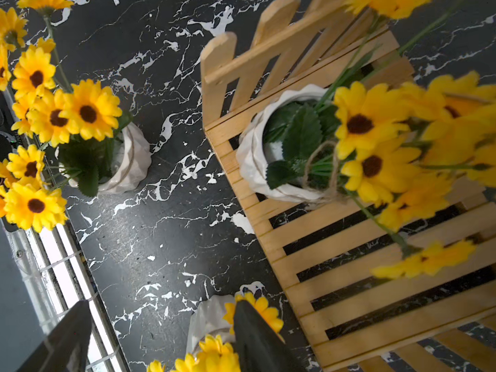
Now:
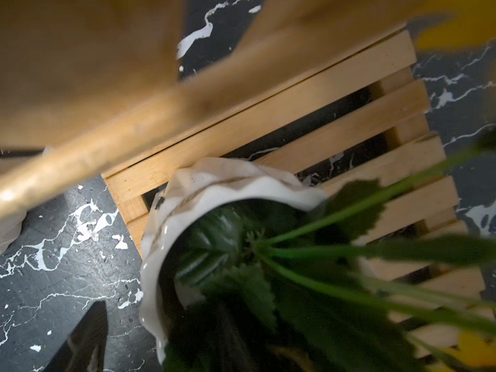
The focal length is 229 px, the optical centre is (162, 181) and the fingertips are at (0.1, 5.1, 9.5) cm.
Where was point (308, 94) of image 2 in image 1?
[333, 69]
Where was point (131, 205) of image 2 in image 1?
[223, 146]
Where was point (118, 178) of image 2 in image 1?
[215, 130]
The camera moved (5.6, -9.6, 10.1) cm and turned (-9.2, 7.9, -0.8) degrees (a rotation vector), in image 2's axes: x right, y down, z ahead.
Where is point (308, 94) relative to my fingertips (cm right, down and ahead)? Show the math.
Same point in image 1: (333, 69)
Lens distortion: small, but non-square pixels can throw off triangulation
Depth ~ 14.5 cm
Right of the camera ~ 9.2 cm
Down from the camera ~ -5.2 cm
From the fingertips = (right, down, depth) - fingertips = (9.2, -5.2, 14.5) - (0.1, 5.1, 9.5) = (9.1, -10.3, 5.0) cm
Between the fingers? no
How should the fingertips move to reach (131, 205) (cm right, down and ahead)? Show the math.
Same point in image 1: (223, 146)
Lens distortion: small
Corrected for the turn = (223, 146) rotated by (9.2, -7.9, 0.8) degrees = (193, 109)
Shift in y = 109 - 205 = -96 px
Pixels from centre = 109 - 181 = -72 px
Depth = (focal length * move down - pixels from centre * move ahead) / shift = (229 * (-9.6) - (-72) * 10.1) / (-96) = (-2198.4 - (-727.2)) / (-96) = -1471.2 / (-96) = 15.3 cm
Right of the camera = (x - centre x) * depth / focal length = (131 - 162) * 15.3 / 229 = -2.1 cm
Down from the camera = (y - centre y) * depth / focal length = (205 - 181) * 15.3 / 229 = 1.6 cm
From the fingertips = (right, down, depth) - fingertips = (-2.1, 1.6, 15.3) - (0.1, 5.1, 9.5) = (-2.2, -3.5, 5.8) cm
Between the fingers? no
